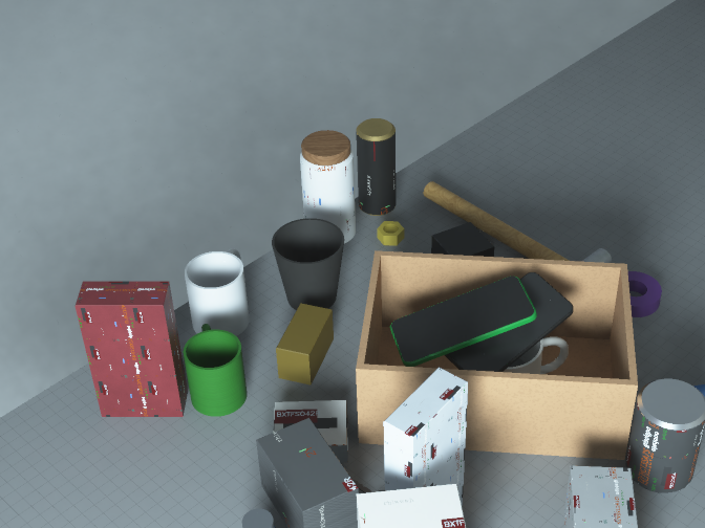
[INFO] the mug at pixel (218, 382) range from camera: 1.4 m
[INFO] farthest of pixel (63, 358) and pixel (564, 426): pixel (63, 358)
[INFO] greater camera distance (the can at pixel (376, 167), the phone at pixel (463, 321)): the can
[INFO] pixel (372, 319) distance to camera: 1.4 m
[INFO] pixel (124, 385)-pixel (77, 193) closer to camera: pixel (124, 385)
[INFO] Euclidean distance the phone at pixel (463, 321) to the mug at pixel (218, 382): 0.3 m
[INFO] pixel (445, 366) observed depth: 1.5 m
